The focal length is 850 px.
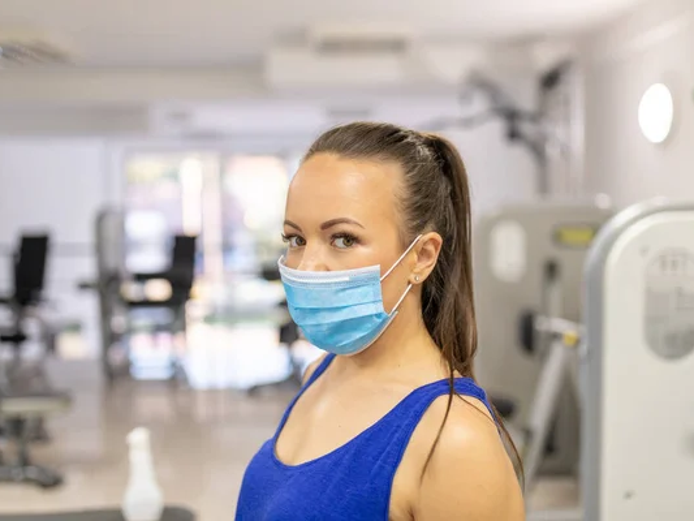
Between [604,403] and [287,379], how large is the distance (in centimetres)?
425

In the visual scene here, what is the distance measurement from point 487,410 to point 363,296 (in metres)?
0.20

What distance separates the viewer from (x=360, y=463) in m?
0.95

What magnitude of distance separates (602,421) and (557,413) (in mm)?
2048

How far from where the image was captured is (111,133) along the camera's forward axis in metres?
8.26

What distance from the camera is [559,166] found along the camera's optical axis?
5.82 metres

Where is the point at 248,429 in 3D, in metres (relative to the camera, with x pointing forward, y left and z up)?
(5.13, 0.60, -1.02)

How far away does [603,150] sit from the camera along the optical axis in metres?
5.07

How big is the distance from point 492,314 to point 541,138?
6.51ft

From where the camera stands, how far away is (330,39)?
5.26 metres

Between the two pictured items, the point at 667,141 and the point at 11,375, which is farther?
the point at 11,375

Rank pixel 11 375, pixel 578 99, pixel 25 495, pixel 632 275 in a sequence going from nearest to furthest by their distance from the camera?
1. pixel 632 275
2. pixel 25 495
3. pixel 578 99
4. pixel 11 375

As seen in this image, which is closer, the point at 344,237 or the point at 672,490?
the point at 344,237

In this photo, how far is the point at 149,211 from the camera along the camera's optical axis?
30.9 feet

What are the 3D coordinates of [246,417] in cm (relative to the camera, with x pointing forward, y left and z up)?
(545, 65, -101)

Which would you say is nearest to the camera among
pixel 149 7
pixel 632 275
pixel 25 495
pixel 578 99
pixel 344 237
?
pixel 344 237

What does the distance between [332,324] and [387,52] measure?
4985 mm

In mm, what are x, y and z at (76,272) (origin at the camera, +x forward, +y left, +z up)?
(9354, 2997, -137)

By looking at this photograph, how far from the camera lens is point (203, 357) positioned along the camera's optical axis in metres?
8.11

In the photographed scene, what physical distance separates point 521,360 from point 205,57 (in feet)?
11.4

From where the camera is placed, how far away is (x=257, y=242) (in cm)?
937

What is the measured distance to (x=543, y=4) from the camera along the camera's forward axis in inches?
184
